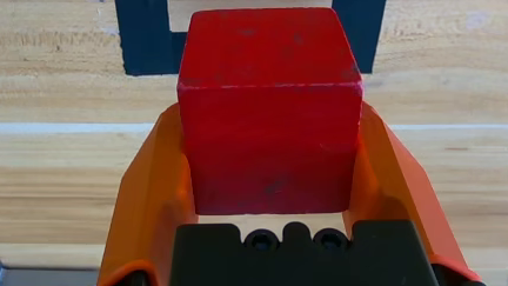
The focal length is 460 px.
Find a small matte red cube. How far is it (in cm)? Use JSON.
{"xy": [269, 84], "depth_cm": 9.7}
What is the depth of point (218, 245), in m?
0.076
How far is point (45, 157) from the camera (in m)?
0.224
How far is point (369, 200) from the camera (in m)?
0.102
